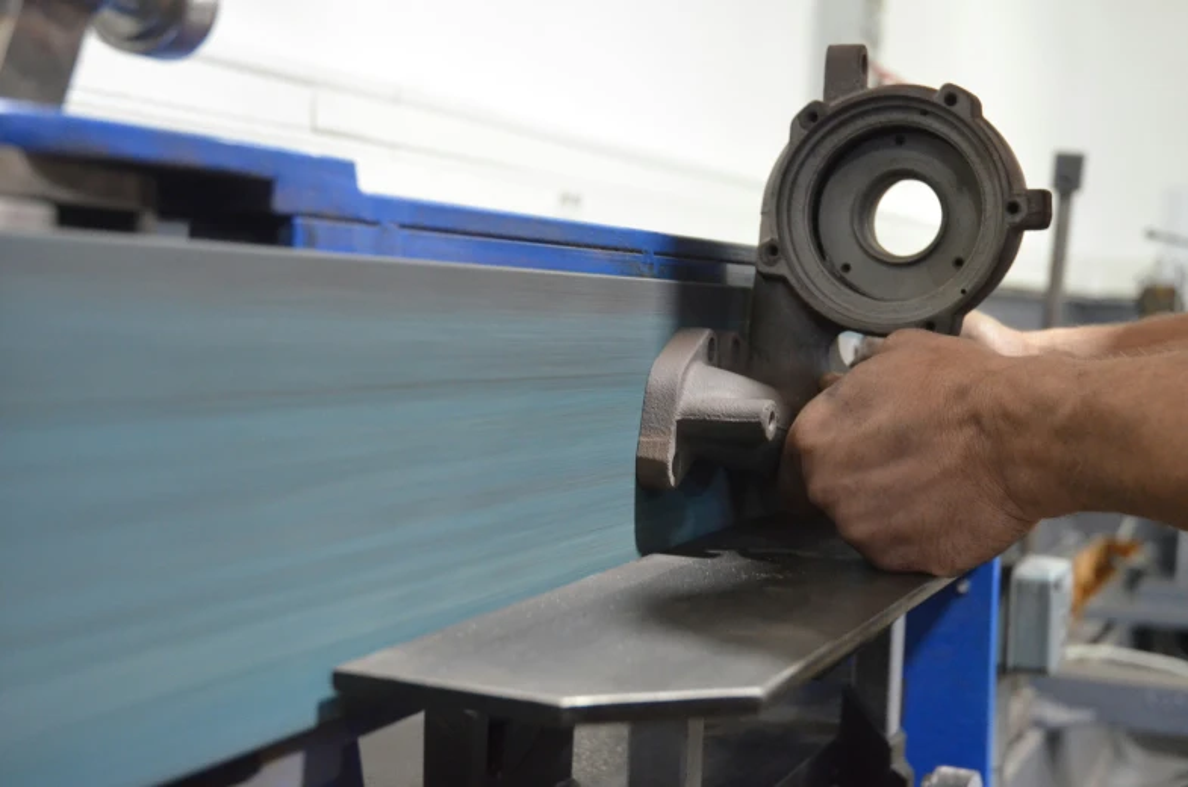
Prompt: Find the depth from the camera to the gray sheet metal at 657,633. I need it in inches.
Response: 22 inches, roughly.

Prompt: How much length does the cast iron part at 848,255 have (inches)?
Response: My estimate is 9 inches.

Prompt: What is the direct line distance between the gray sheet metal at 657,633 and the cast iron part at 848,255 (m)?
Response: I'd say 0.24 meters.

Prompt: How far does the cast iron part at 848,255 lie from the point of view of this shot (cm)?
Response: The camera is 74 centimeters from the cast iron part at 848,255.

